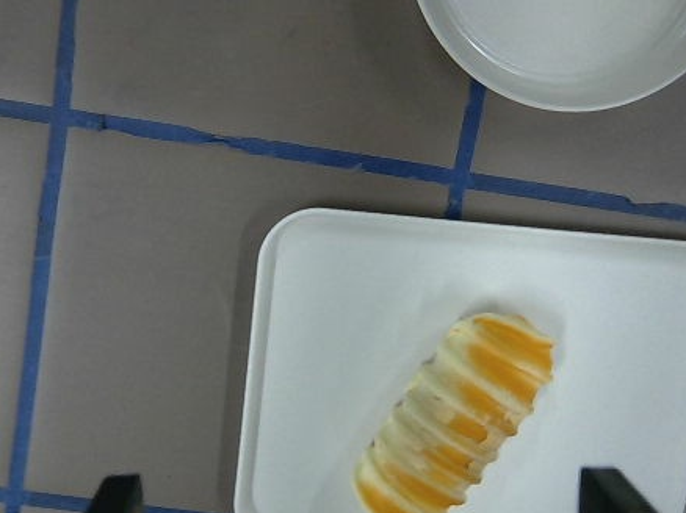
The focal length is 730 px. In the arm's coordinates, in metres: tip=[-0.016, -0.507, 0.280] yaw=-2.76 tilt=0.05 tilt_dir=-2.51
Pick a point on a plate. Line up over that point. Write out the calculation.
Plate: pixel (359, 294)
Where the gripper would land: (300, 275)
Offset right in the picture ~ 0.036 m
Offset up in the picture ~ -0.013 m
Picture right, in the arm's axes = (cos(yaw), sin(yaw)) = (cos(-2.76), sin(-2.76)) = (-0.928, -0.372)
Picture up, in the arm's axes = (-sin(yaw), cos(yaw)) = (0.372, -0.928)
Move = offset right * picture right + offset up * picture up = 0.036 * (-0.928, -0.372) + (-0.013) * (0.372, -0.928) = (-0.038, -0.001) m
New position = tip + move = (-0.016, -0.507) + (-0.038, -0.001) = (-0.054, -0.508) m
Length of the move = sqrt((-0.038)**2 + (-0.001)**2) = 0.038 m
Lined up to begin with (within 0.02 m)? 0.038 >= 0.02, so no
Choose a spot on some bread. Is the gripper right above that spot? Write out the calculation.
Bread: pixel (467, 401)
Where the gripper would land: (300, 275)
Offset right in the picture ~ 0.091 m
Offset up in the picture ~ -0.070 m
Picture right, in the arm's axes = (cos(yaw), sin(yaw)) = (cos(-2.76), sin(-2.76)) = (-0.928, -0.372)
Picture up, in the arm's axes = (-sin(yaw), cos(yaw)) = (0.372, -0.928)
Move = offset right * picture right + offset up * picture up = 0.091 * (-0.928, -0.372) + (-0.070) * (0.372, -0.928) = (-0.110, 0.031) m
New position = tip + move = (-0.016, -0.507) + (-0.110, 0.031) = (-0.126, -0.476) m
Length of the move = sqrt((-0.110)**2 + 0.031**2) = 0.114 m
Lined up (within 0.02 m)? 0.114 >= 0.02, so no
